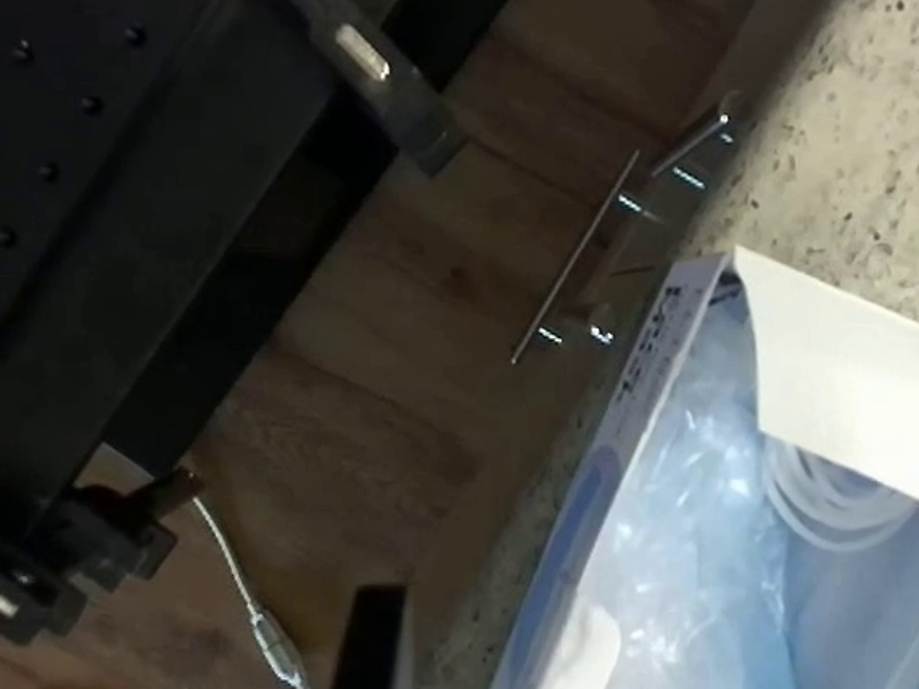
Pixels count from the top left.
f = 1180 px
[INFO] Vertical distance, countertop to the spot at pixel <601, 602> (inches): 4.9
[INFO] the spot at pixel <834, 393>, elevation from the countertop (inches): 5.6
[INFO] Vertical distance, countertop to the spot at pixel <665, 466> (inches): 4.6
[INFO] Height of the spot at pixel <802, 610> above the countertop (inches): 3.7
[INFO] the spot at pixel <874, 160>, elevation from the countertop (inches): 0.0
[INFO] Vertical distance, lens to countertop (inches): 14.4
